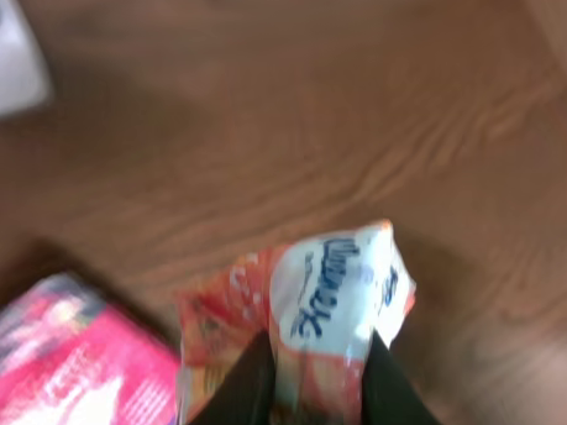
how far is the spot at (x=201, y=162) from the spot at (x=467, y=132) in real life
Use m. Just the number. 0.344
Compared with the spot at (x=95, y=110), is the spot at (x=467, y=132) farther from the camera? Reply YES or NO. YES.
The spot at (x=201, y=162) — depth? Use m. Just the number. 0.351
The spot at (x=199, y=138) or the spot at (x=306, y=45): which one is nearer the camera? spot at (x=199, y=138)
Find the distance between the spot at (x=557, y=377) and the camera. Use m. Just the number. 0.457
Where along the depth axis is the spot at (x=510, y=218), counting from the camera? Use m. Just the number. 0.492
